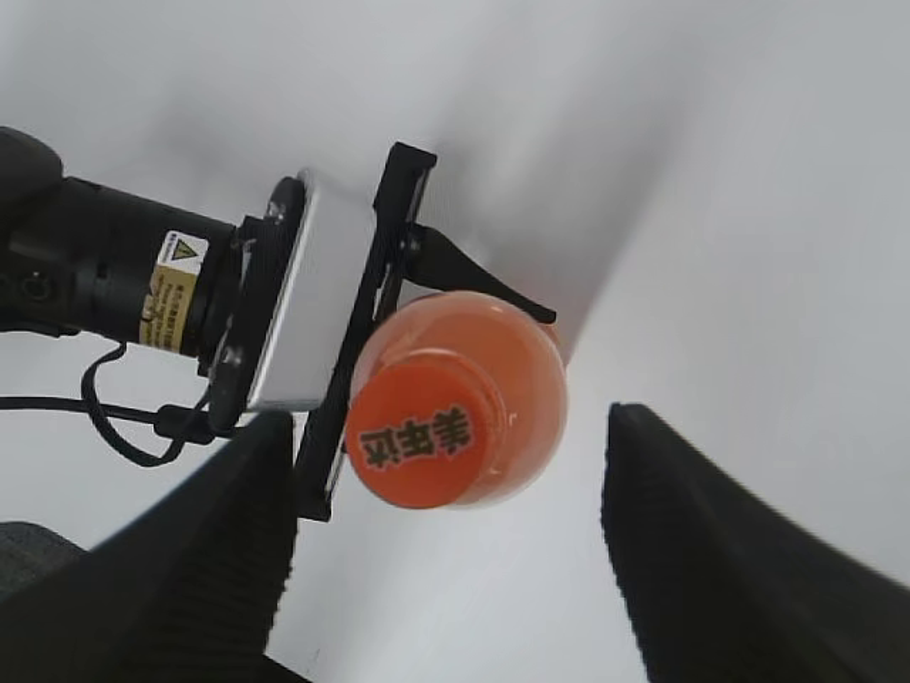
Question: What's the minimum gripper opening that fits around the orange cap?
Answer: It's about 3.0 centimeters across.

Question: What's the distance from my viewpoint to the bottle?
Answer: Somewhere near 13.4 centimeters.

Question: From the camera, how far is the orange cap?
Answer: Estimated at 13.4 centimeters.

